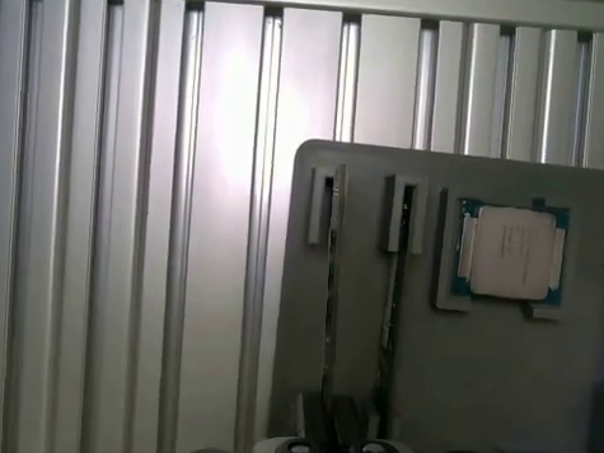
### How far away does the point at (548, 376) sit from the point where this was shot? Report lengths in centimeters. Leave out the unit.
25.4

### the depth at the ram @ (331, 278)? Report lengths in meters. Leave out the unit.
0.246

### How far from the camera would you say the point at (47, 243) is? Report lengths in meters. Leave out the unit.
0.249

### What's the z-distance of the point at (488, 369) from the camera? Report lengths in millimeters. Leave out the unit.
253

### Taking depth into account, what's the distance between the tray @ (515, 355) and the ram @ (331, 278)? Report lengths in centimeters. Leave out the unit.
10.1

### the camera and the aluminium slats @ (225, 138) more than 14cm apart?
Yes

